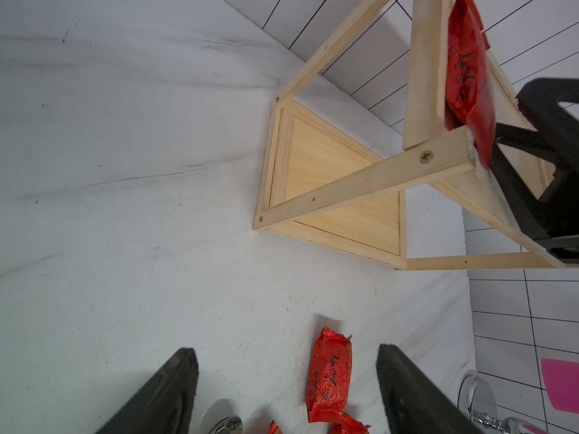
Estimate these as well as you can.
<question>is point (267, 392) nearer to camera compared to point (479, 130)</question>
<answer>No.</answer>
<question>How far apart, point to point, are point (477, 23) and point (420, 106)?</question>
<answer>Around 2.6 inches.</answer>
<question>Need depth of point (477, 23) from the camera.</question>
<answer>Estimated at 6.1 inches.</answer>
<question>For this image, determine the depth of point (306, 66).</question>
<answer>11.3 inches or so.</answer>
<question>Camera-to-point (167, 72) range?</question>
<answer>Close to 10.5 inches.</answer>
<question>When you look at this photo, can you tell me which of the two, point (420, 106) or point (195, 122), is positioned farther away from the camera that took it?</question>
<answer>Point (195, 122) is further.</answer>
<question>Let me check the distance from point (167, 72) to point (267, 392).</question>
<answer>roughly 14.0 inches</answer>
